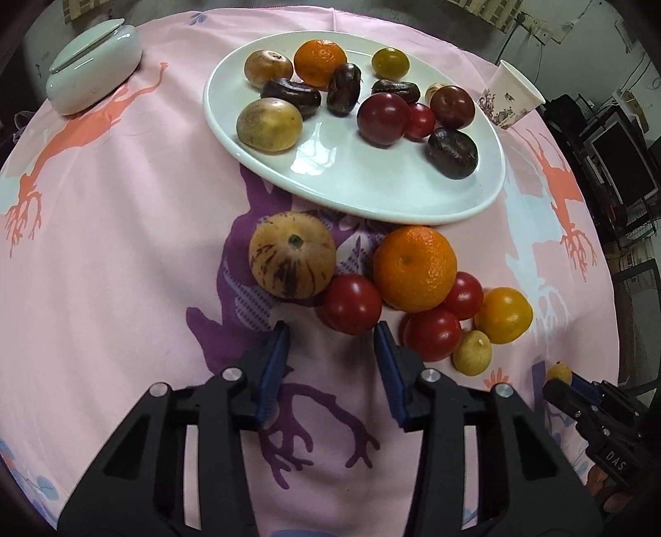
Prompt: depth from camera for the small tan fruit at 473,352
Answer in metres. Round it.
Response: around 0.12 m

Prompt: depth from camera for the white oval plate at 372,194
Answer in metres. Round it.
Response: around 0.16 m

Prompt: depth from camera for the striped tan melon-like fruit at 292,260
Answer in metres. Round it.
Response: around 0.11 m

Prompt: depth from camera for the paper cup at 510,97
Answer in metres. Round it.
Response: around 0.19 m

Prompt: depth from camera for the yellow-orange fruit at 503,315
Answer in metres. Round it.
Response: around 0.13 m

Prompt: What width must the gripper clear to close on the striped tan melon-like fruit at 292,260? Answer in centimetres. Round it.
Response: around 4 cm

